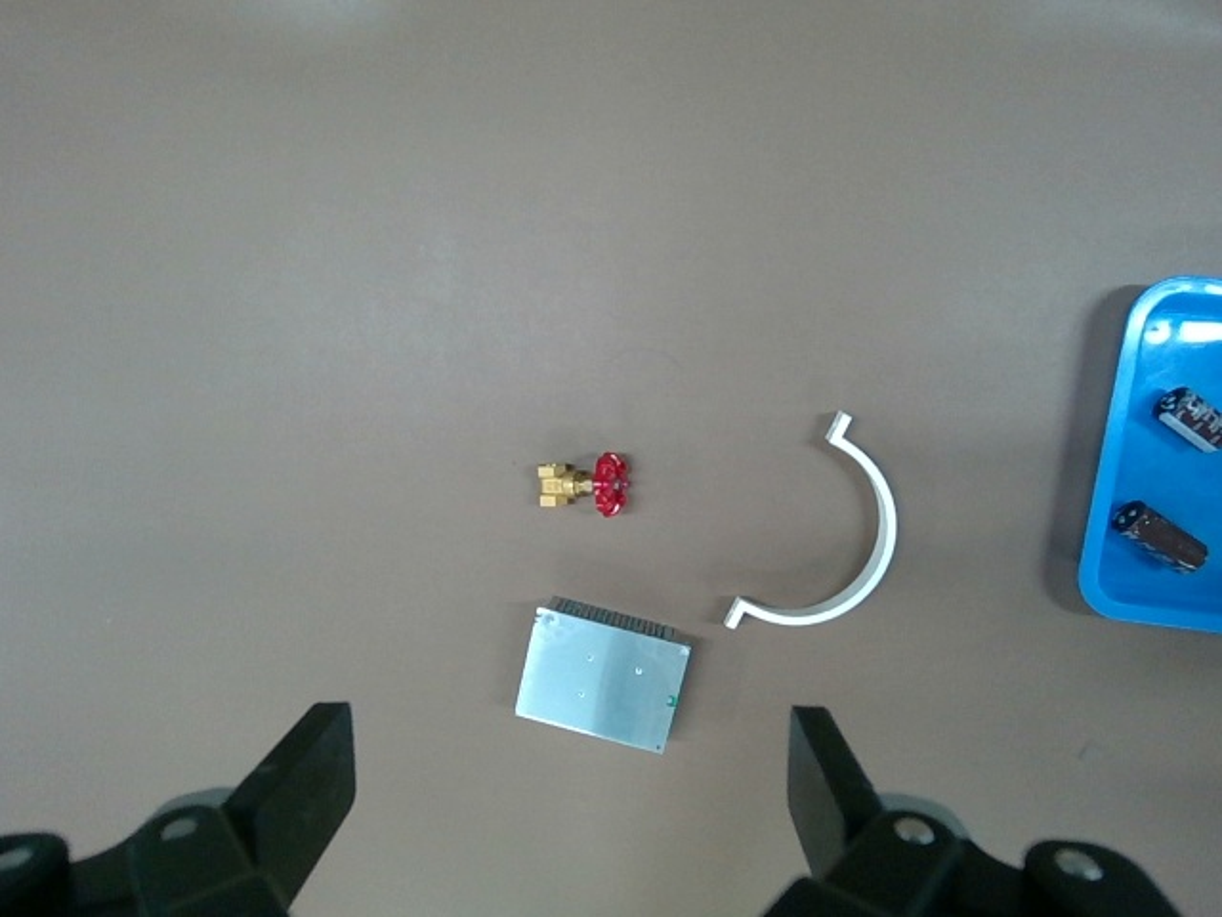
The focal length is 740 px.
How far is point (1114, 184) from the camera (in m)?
0.559
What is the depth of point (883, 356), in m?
0.593
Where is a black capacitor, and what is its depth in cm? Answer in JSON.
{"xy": [1135, 520], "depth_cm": 56.6}
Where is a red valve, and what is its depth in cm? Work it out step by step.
Pixel: (613, 482)
Edge pixels: (611, 453), (611, 516)
Size in the image = 516 - 453 = 63 px
Actual size ~ 5.0 cm
Distance = focal length * actual size / size in the image = 740 * 5.0 / 63 = 58.7 cm
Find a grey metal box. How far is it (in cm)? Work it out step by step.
Pixel: (604, 669)
Edge pixels: (527, 653), (679, 693)
Size in the image = sqrt((679 - 527)**2 + (693 - 653)**2) = 157 px
Actual size ~ 12.9 cm
Distance = focal length * actual size / size in the image = 740 * 12.9 / 157 = 60.8 cm
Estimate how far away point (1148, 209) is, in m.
0.559
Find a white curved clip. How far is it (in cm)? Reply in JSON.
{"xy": [850, 597], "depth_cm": 60.0}
